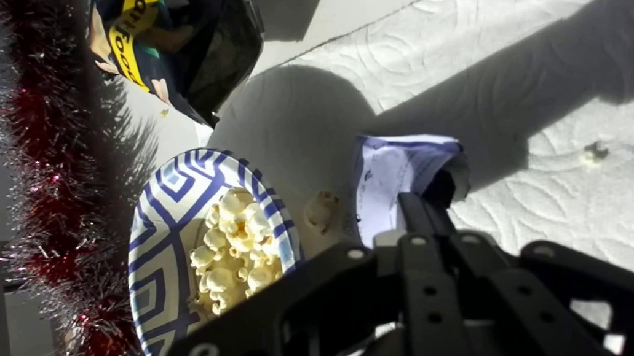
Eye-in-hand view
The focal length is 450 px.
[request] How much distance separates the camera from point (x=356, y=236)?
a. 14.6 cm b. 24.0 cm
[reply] b. 24.0 cm
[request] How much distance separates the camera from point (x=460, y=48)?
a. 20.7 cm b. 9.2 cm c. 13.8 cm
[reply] a. 20.7 cm
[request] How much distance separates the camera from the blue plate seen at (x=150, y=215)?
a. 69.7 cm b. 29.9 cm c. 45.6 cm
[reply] b. 29.9 cm
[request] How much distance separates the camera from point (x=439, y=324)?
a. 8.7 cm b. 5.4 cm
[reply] a. 8.7 cm
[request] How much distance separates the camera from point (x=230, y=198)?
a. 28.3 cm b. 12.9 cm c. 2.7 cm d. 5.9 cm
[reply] a. 28.3 cm
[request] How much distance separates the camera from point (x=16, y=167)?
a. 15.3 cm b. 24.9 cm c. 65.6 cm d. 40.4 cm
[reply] d. 40.4 cm
